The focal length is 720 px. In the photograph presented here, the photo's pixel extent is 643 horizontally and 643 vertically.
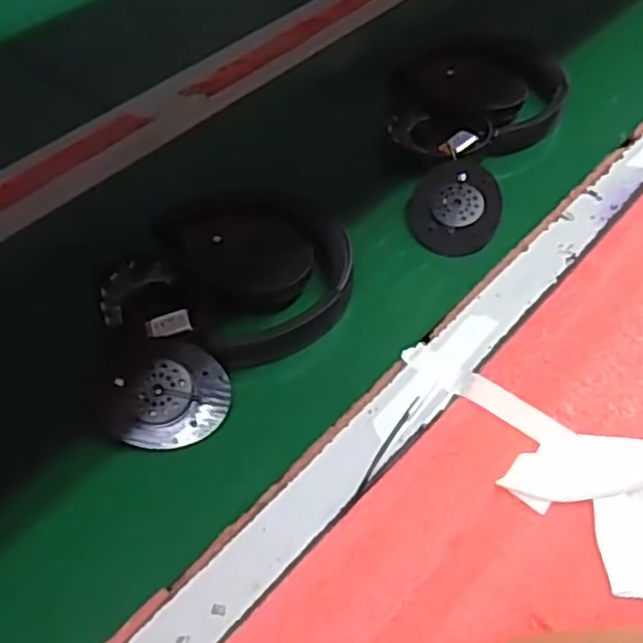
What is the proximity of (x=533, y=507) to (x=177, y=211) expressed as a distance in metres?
0.542

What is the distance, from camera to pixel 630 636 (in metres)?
0.292

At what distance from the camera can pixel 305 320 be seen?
19.70 inches

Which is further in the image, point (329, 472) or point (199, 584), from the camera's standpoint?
point (329, 472)

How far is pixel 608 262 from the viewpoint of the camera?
524 mm

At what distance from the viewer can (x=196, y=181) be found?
0.815 meters

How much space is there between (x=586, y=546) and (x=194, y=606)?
0.694ft

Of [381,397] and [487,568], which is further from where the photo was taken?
[381,397]

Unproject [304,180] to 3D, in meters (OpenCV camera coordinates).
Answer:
(-0.020, -0.172, 0.878)

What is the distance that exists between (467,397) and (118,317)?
0.241m

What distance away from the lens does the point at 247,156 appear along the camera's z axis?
83.6 centimetres

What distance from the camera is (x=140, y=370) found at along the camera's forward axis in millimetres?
455

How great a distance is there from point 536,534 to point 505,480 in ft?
0.109

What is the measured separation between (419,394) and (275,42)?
463 millimetres

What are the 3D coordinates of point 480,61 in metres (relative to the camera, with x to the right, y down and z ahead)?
(0.146, -0.238, 0.659)

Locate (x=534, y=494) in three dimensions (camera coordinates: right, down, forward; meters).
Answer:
(0.120, 0.097, 0.407)

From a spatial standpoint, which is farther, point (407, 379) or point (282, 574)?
point (407, 379)

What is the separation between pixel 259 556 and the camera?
39.9 cm

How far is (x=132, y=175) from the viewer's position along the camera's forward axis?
0.767 meters

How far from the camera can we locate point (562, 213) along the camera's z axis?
57.3 cm

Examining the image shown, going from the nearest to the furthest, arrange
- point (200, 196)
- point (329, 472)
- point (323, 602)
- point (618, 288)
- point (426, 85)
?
point (323, 602), point (329, 472), point (618, 288), point (426, 85), point (200, 196)

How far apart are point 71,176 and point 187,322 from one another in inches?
7.86

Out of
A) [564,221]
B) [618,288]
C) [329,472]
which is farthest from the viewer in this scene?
[564,221]
